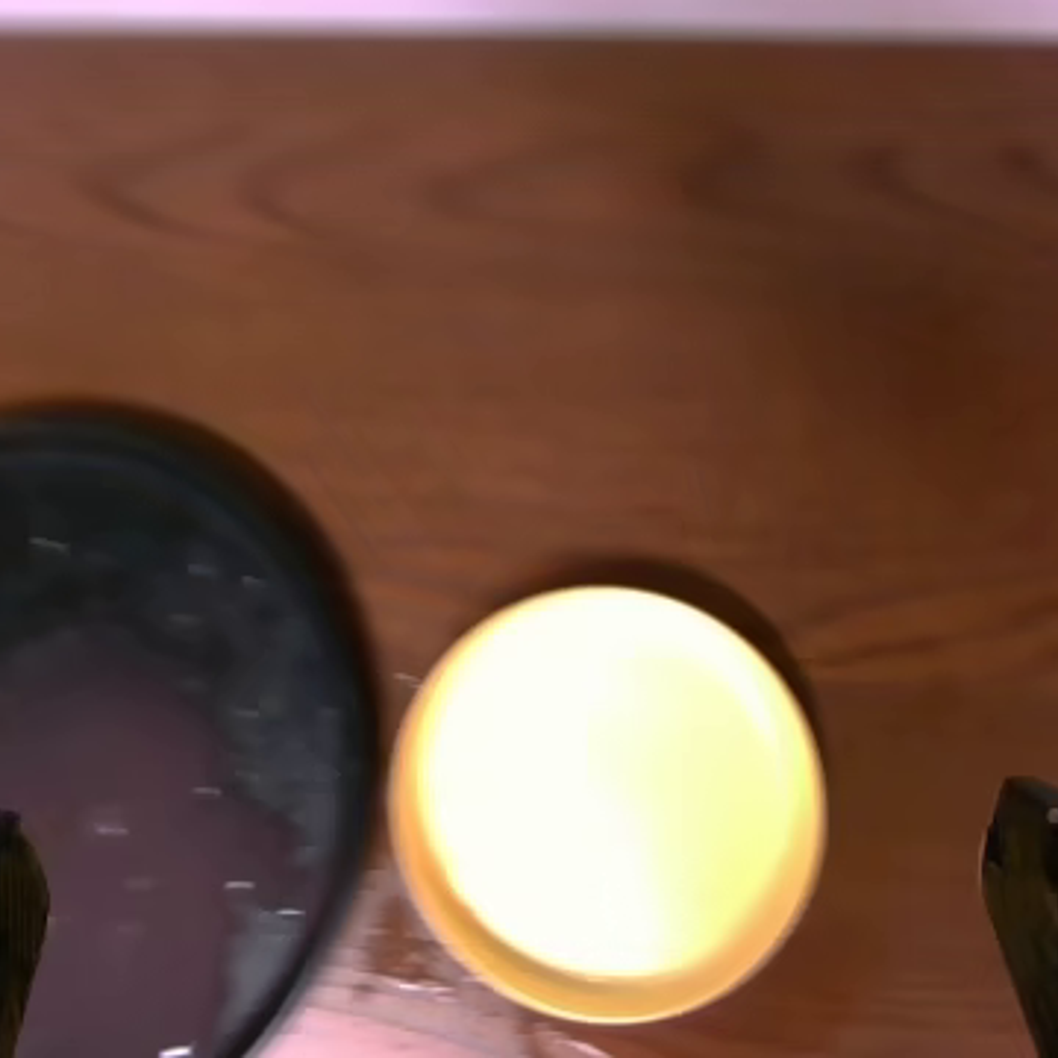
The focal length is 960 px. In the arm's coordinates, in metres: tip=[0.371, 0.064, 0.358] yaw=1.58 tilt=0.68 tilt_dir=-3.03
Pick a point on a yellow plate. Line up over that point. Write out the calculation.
Yellow plate: pixel (606, 789)
Where the gripper would land: (549, 790)
Gap right in the picture ≈ 0.027 m
Gap up in the picture ≈ 0.001 m
Picture right, in the arm's axes = (cos(yaw), sin(yaw)) = (cos(1.58), sin(1.58)) = (-0.009, 1.000)
Picture up, in the arm's axes = (-sin(yaw), cos(yaw)) = (-1.000, -0.009)
Move = gap right × picture right + gap up × picture up = 0.027 × (-0.009, 1.000) + 0.001 × (-1.000, -0.009) = (-0.001, 0.027) m
Goal = tip + move = (0.371, 0.064) + (-0.001, 0.027) = (0.370, 0.091) m
Distance to move = √((-0.001)² + 0.027²) = 0.027 m
Lined up before moving (within 0.02 m)? 0.027 ≥ 0.02, so no
